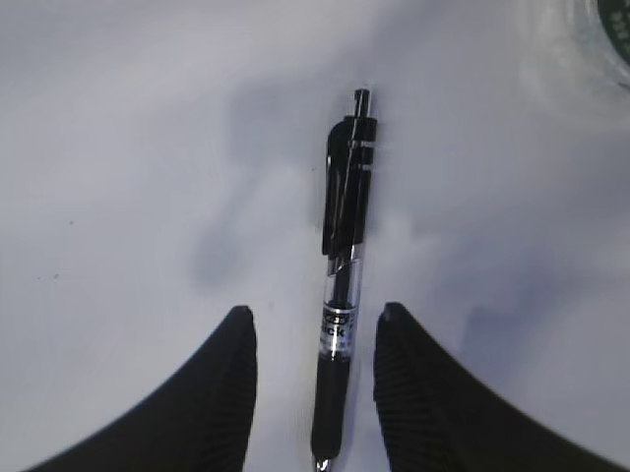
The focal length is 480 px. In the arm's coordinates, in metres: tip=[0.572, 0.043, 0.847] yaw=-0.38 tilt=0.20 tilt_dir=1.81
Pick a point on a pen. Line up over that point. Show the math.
Pen: pixel (345, 296)
Spot straight below the gripper: (326, 255)
Error right in the picture ≈ 0.007 m
Error up in the picture ≈ -0.014 m
Picture right, in the arm's axes = (cos(yaw), sin(yaw)) = (cos(-0.38), sin(-0.38)) = (0.929, -0.371)
Picture up, in the arm's axes = (-sin(yaw), cos(yaw)) = (0.371, 0.929)
Move = error right × picture right + error up × picture up = 0.007 × (0.929, -0.371) + (-0.014) × (0.371, 0.929) = (0.001, -0.016) m
Goal = tip + move = (0.572, 0.043) + (0.001, -0.016) = (0.573, 0.027) m
Length of the move = √(0.001² + (-0.016)²) = 0.016 m
Lined up before moving (within 0.02 m)? 0.016 < 0.02, so yes
